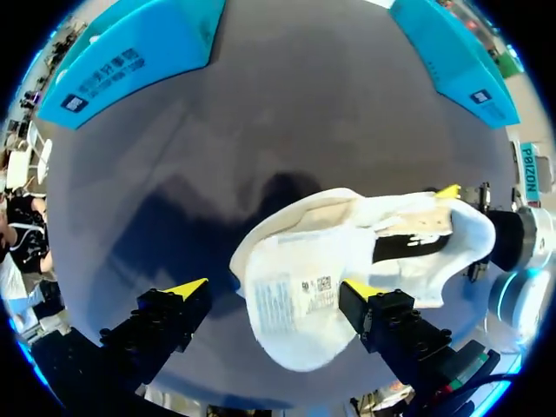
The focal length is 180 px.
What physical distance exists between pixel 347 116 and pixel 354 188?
9.1cm

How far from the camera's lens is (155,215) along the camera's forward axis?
19.7 centimetres

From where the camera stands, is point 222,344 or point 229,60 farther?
point 222,344

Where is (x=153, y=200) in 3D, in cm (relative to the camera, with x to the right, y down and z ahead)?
(-15.7, -1.6, 19.6)

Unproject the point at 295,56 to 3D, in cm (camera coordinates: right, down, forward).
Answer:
(2.7, -21.7, 18.6)

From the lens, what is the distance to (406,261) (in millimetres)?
164

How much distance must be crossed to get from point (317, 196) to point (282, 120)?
0.097 metres

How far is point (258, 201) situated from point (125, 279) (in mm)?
246

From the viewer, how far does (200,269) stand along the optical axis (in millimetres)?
201

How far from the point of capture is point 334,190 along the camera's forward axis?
18.5 centimetres

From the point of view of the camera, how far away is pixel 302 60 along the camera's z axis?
7.35 inches

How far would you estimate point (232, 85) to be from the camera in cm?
18.8

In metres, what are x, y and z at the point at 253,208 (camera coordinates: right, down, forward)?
(-0.025, -0.004, 0.198)

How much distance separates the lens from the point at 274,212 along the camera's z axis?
198mm

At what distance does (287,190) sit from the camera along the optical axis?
197 millimetres

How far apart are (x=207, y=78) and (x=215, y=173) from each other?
5.52 inches

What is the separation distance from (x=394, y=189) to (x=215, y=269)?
0.244 m

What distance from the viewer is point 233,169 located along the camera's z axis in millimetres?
195

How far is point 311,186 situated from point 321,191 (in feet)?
0.043
